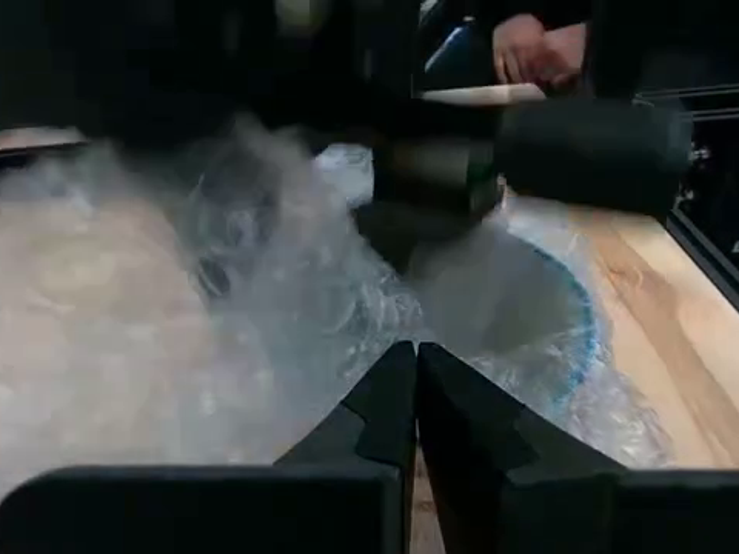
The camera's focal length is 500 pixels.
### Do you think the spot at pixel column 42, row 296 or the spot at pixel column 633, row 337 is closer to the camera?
Should be the spot at pixel column 633, row 337.

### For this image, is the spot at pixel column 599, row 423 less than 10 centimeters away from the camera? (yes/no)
No.

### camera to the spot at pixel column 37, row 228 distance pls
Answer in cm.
About 38.4 centimeters.

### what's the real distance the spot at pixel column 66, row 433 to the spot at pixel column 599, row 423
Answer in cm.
My estimate is 23.8 centimeters.

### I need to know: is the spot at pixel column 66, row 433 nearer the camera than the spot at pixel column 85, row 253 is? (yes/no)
Yes.

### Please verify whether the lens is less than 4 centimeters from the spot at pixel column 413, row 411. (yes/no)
No.

